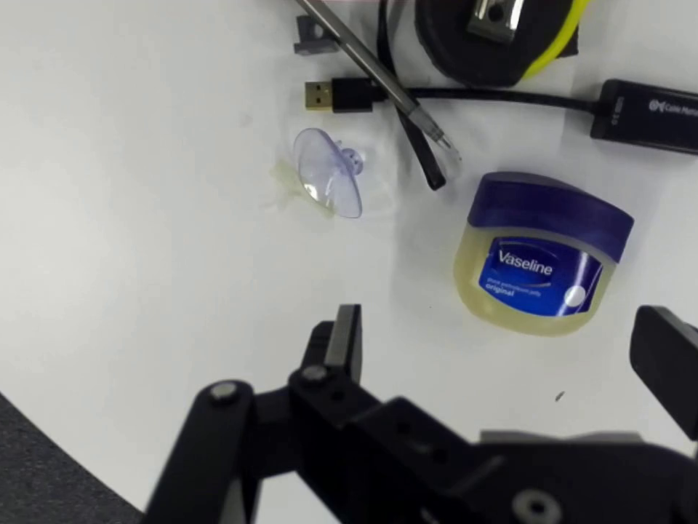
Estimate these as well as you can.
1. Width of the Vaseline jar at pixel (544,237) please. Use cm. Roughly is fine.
7 cm.
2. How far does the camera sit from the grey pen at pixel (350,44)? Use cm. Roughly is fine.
22 cm.
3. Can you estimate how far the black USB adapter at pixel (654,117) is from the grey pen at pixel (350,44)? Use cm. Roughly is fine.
14 cm.
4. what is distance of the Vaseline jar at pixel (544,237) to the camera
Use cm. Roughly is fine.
21 cm.
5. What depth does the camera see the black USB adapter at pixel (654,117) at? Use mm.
227 mm.
